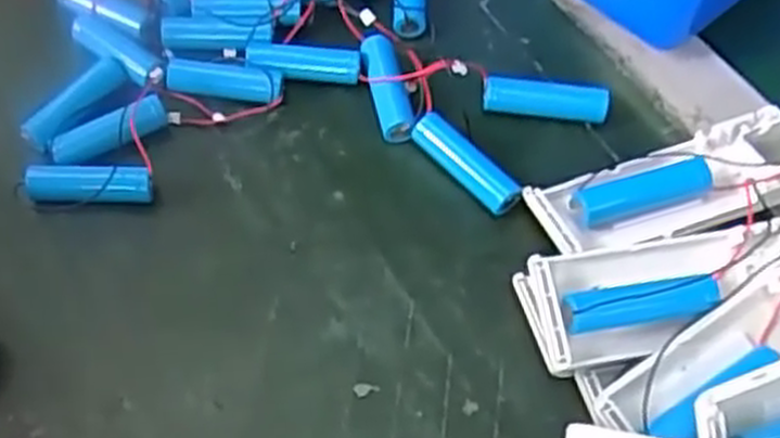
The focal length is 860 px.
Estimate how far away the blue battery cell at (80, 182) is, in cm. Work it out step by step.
Edge pixels: (23, 184), (152, 185)
Physical span ≈ 5.2 cm
Span in the image = √((152 − 23)² + (185 − 184)²) = 129 px
Depth = focal length × physical span ÷ span in the image = 860 × 5.2 ÷ 129 = 34.7 cm
